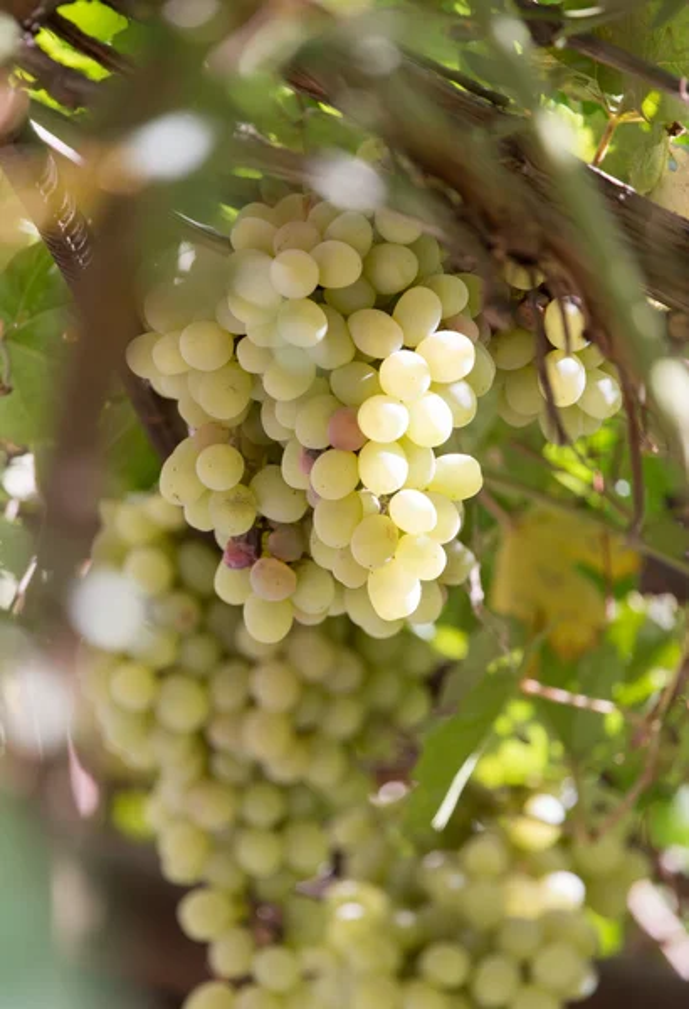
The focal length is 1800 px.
**The twig at 634,456 is how far from the grape bunch at 323,416? (in metres) Return JSON.**
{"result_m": 0.124}

**Depth reading at the twig at 634,456? (in metres) Return JSON.**
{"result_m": 0.669}

**Which is farther away in this picture, the grape bunch at 323,416 or pixel 441,750? Return JSON.**
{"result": "pixel 441,750"}

**Determine whether pixel 266,533 is positioned farther from the camera than pixel 180,703. Return JSON.**
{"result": false}

